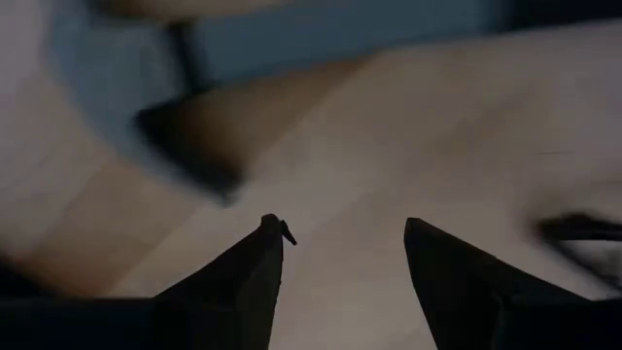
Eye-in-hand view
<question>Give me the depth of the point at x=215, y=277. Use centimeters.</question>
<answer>6.4</answer>
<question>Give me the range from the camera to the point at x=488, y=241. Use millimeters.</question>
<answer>144</answer>
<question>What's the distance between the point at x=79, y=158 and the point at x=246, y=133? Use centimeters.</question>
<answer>7.8</answer>
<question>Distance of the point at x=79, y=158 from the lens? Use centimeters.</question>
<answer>13.8</answer>
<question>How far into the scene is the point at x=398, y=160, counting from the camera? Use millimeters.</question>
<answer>129</answer>
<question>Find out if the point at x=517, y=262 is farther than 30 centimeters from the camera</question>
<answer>no</answer>
